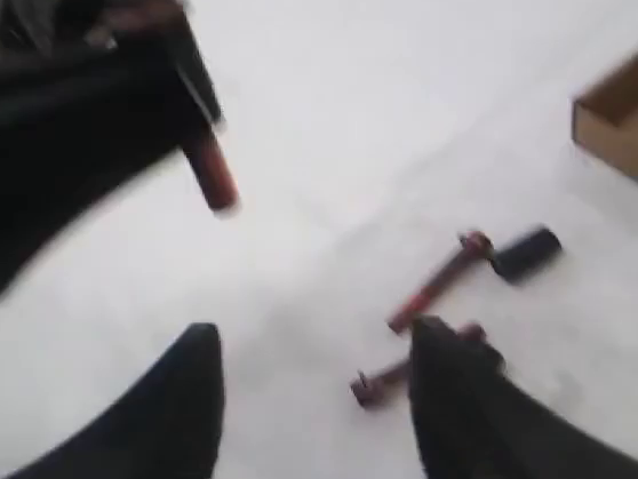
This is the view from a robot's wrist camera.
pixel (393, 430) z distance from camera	29 cm
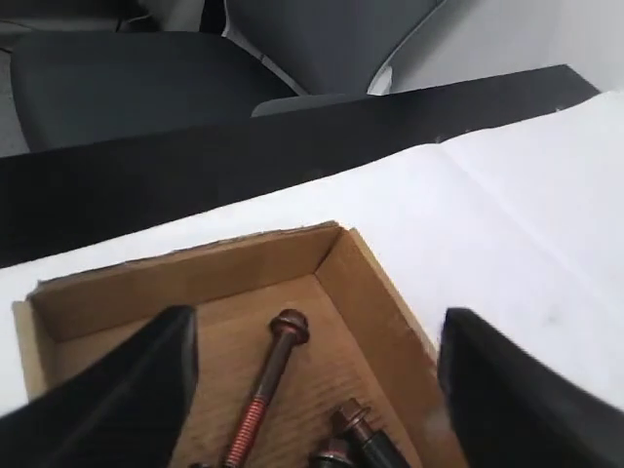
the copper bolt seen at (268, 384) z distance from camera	21 cm
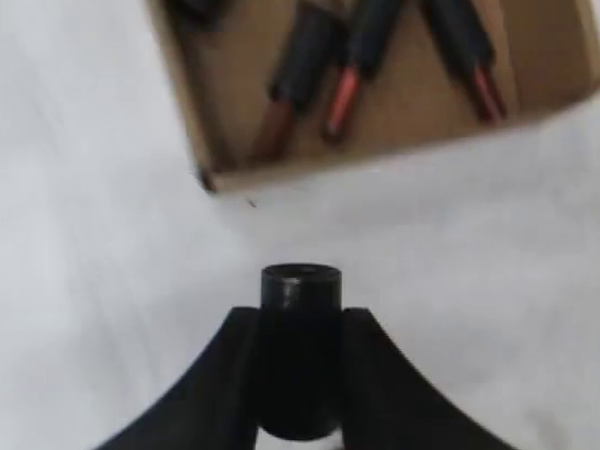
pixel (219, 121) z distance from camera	22 cm
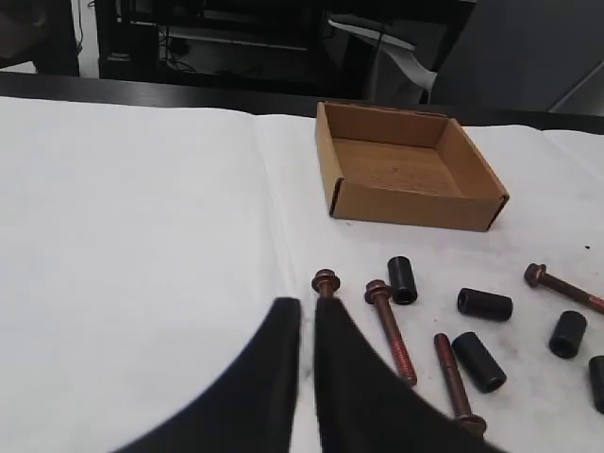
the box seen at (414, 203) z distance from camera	39 cm
